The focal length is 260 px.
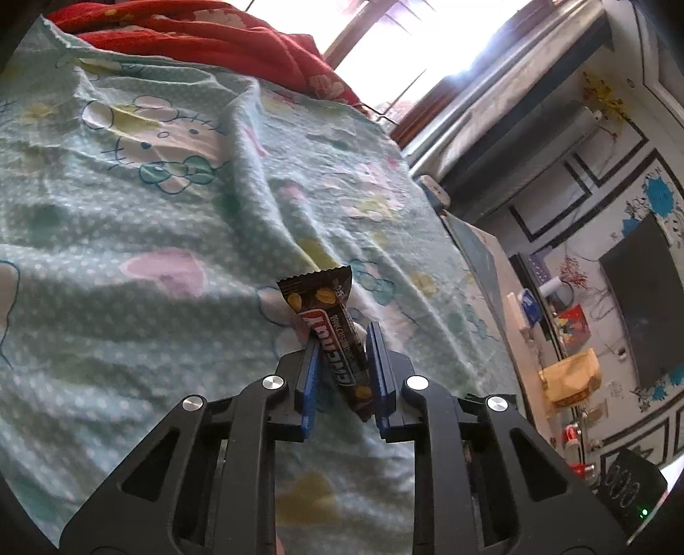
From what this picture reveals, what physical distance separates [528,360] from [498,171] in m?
1.762

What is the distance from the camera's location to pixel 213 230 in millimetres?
125

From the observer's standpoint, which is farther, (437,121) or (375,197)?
(437,121)

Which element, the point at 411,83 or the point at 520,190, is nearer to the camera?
the point at 411,83

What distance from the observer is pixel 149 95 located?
135 millimetres

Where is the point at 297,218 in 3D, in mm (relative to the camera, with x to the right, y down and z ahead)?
(-29, -34, 165)

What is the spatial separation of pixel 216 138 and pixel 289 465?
0.205m

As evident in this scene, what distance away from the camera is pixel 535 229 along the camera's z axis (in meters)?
1.908

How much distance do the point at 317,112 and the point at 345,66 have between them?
1445 mm

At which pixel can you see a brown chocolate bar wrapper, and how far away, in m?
(331, 325), 0.108 m

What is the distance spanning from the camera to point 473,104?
140.0 centimetres

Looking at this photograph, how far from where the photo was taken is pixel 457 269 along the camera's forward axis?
0.292 meters

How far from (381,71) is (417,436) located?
1874 mm

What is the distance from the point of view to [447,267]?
27.8 centimetres

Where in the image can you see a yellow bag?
(570, 378)

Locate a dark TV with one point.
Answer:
(646, 307)

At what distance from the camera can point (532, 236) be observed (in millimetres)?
1940

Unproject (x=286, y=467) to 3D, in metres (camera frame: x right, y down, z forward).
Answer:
(-0.023, 0.080, 0.084)

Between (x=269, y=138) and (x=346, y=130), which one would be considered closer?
(x=269, y=138)

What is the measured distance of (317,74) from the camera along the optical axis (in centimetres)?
30.1
